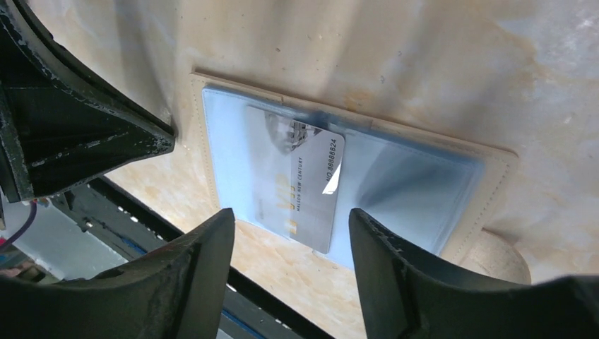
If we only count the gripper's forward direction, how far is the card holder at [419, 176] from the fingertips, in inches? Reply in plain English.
Only counting the approach direction, the card holder at [419, 176] is forward of the fingertip plane by 0.3 in.
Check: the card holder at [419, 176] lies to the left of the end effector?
Nope
